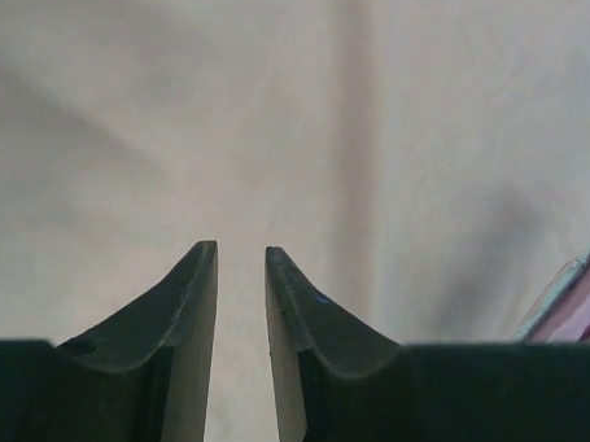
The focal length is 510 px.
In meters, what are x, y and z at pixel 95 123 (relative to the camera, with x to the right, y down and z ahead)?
(-0.068, -0.033, 0.166)

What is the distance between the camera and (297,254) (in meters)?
0.256

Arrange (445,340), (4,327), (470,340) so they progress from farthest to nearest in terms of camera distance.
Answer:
(470,340) → (445,340) → (4,327)

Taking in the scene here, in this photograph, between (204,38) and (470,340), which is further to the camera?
(470,340)

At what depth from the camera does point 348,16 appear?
20.5cm

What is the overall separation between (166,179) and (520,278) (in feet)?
1.071

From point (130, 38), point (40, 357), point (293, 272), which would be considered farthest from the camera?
point (130, 38)

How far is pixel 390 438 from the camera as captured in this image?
0.036 meters

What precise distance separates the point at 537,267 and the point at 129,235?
1.146ft

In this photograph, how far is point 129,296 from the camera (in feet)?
0.685

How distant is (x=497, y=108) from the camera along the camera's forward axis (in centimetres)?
29.2

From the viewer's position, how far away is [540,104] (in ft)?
1.037

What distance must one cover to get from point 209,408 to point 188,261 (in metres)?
0.177

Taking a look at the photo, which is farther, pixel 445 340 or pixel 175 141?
pixel 445 340

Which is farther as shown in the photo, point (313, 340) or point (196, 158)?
point (196, 158)

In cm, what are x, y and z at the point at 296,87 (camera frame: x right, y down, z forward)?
(0.0, -5.5, 20.6)

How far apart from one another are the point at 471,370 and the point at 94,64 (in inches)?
6.12

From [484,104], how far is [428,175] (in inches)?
1.92

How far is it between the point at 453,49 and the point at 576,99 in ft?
0.443

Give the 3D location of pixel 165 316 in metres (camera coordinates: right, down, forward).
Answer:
(-0.023, 0.017, 0.089)

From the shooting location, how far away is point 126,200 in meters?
0.186

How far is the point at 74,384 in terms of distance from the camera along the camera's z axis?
3.6 centimetres

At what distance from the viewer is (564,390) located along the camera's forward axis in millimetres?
34
